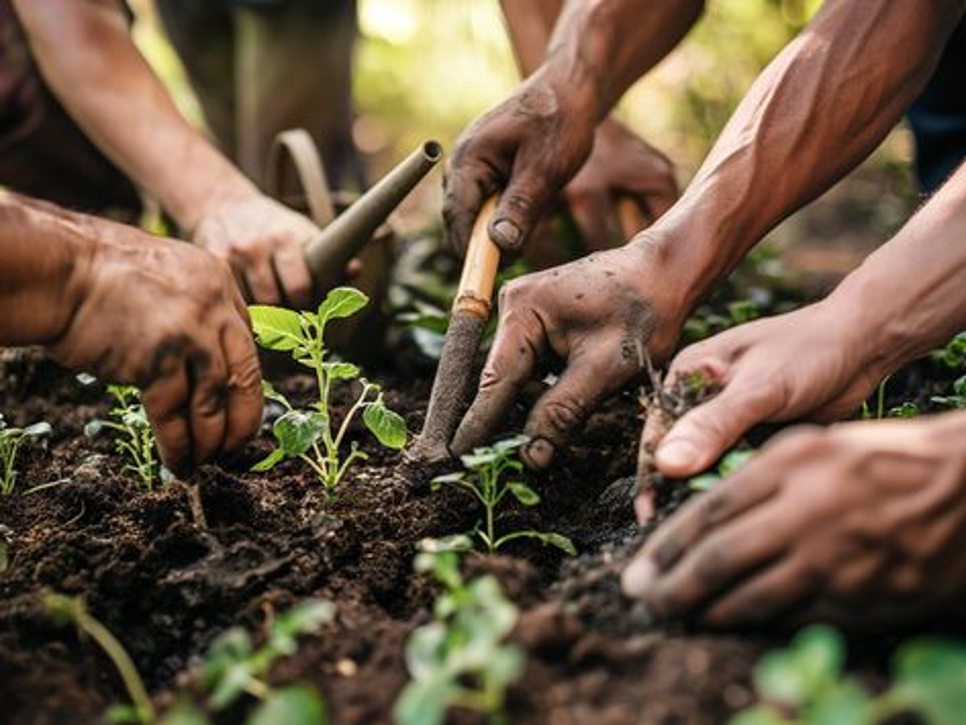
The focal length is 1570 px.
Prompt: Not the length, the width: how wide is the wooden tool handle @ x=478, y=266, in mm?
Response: approx. 18 millimetres

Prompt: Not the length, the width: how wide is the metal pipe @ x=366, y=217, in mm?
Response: approx. 22 millimetres

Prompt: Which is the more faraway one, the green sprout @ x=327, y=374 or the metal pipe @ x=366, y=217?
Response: the metal pipe

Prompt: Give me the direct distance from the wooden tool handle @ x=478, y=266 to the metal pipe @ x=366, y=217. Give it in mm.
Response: approx. 114 millimetres

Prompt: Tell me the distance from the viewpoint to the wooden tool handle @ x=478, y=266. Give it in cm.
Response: approx. 92.5 centimetres

